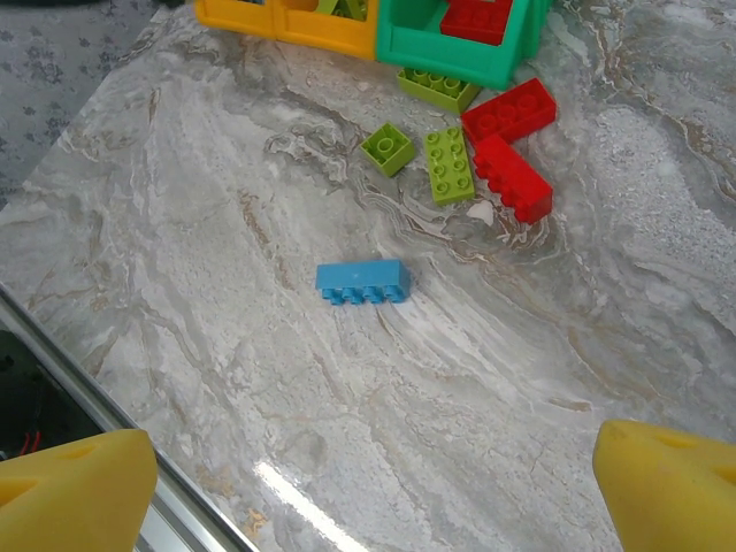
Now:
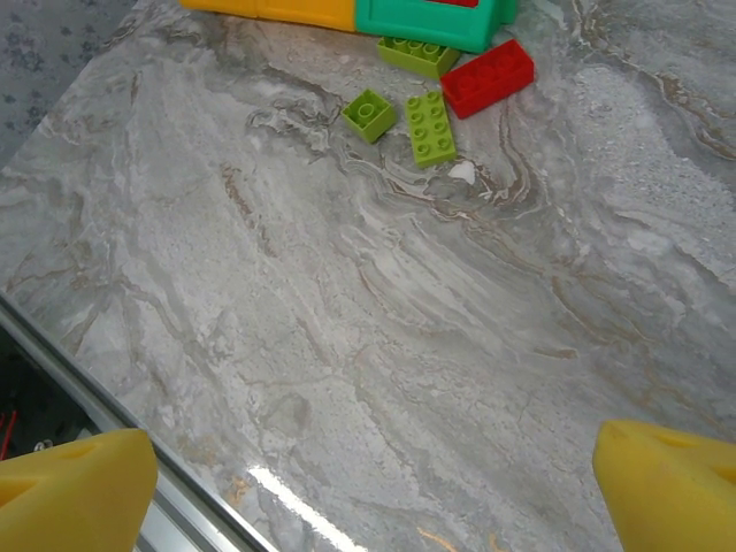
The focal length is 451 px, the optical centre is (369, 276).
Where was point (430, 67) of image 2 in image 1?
[451, 102]
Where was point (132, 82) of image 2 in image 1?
[151, 99]
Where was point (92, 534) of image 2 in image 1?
on the gripper
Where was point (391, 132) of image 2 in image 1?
[410, 166]
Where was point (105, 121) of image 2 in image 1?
[123, 138]
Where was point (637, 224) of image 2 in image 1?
[656, 277]
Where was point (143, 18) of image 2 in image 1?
[161, 32]
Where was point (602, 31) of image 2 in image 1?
[626, 70]
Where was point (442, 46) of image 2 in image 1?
[463, 81]
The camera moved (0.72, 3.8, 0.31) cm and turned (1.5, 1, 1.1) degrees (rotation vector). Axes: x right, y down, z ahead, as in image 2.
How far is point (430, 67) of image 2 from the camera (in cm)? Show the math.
Same point in image 1: (451, 102)
Lens distortion: small
Corrected for the turn = (451, 102) rotated by (-1.5, -1, -1.1) degrees = (439, 114)
Parallax in y = 114 - 67 = 47 px
Pixels from centre = 114 - 276 = -162 px
Depth = (focal length * move down - pixels from centre * move ahead) / parallax = (451 * 3.8 - (-162) * 0.31) / 47 = (1713.8 - (-50.22)) / 47 = 1764.02 / 47 = 37.5 cm
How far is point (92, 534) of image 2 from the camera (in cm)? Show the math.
Same point in image 1: it moves with the camera, so can't triangulate
Estimated depth ~ 7.4 cm
